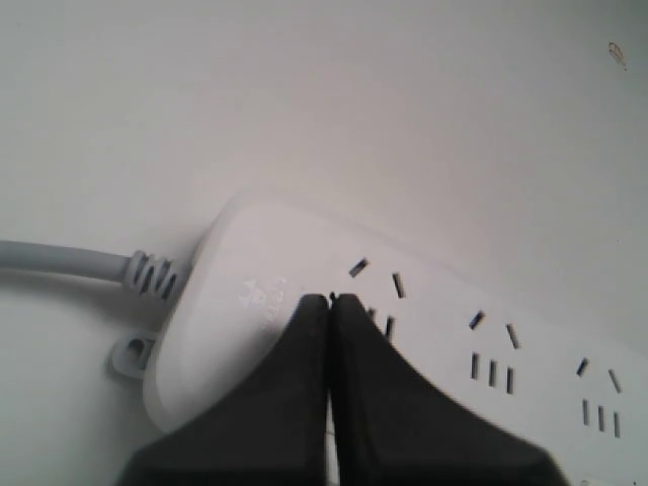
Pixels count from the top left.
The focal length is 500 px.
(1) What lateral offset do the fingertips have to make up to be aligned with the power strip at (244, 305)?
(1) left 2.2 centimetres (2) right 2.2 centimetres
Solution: 1
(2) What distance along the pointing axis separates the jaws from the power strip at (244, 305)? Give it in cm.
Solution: 1.4 centimetres
